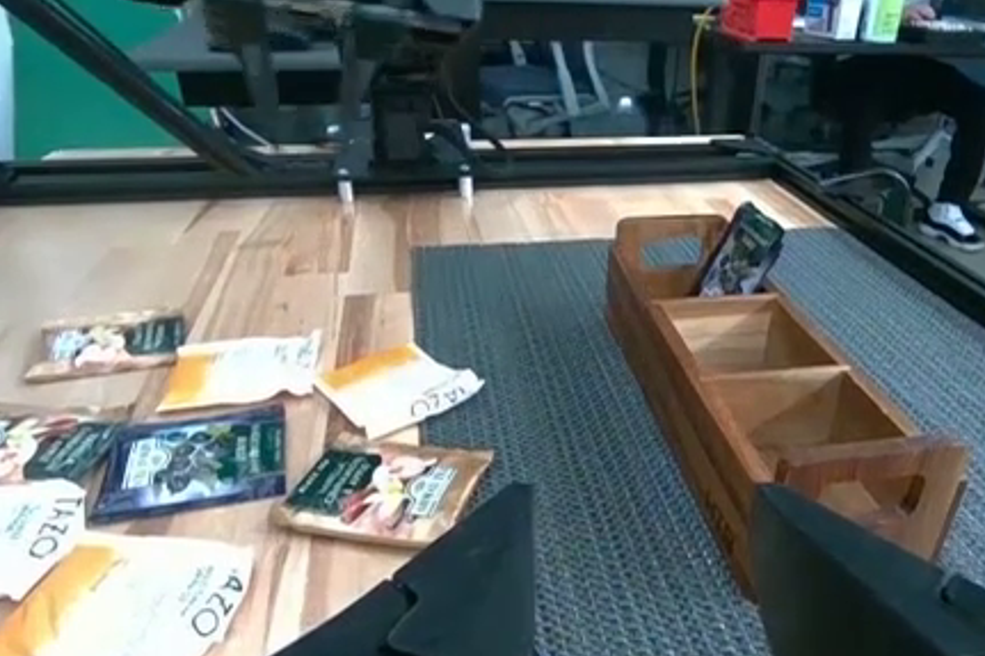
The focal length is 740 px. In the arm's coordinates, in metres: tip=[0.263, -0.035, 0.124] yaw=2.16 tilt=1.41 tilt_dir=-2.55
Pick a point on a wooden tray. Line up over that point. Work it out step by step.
Wooden tray: at (771, 410)
Going straight down, the gripper lands: below the image
Offset right in the image: about 0.075 m
Offset up in the image: about 0.198 m
Image right, in the arm's axes = (cos(yaw), sin(yaw)) = (cos(2.16), sin(2.16)) = (-0.556, 0.831)
Image up, in the arm's axes = (-sin(yaw), cos(yaw)) = (-0.831, -0.556)
Move = offset right * image right + offset up * image up = 0.075 * (-0.556, 0.831) + 0.198 * (-0.831, -0.556) = (-0.206, -0.048) m
Goal = tip + move = (0.263, -0.035) + (-0.206, -0.048) = (0.057, -0.083) m
Distance to move = sqrt((-0.206)^2 + (-0.048)^2) = 0.212 m
Lined up already (within 0.02 m)? 0.212 >= 0.02, so no
